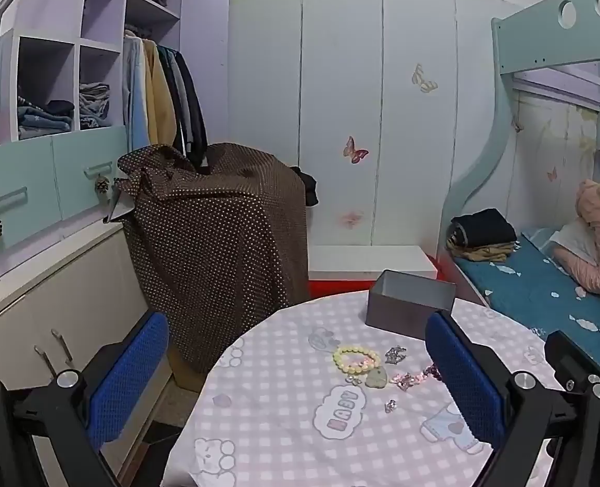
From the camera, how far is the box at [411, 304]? 482 millimeters
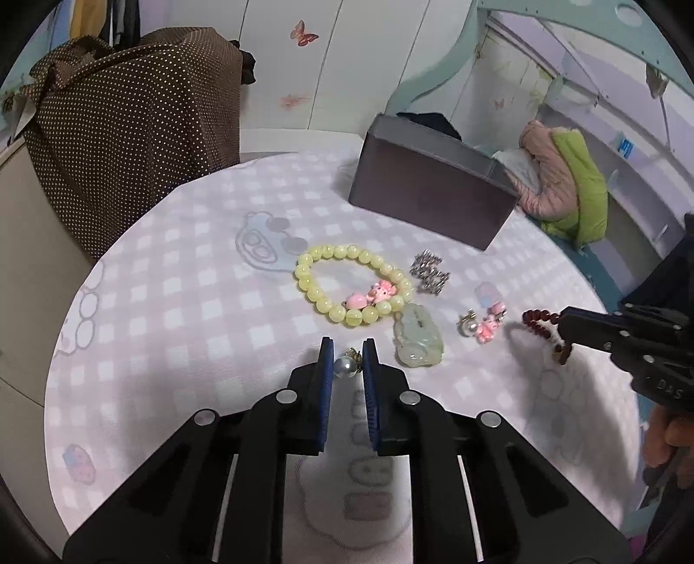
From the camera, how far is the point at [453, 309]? 179 millimeters
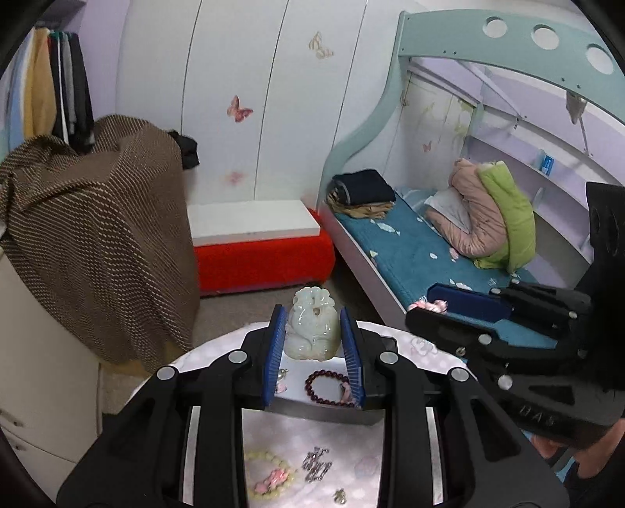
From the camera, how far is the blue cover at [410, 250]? 1061 millimeters
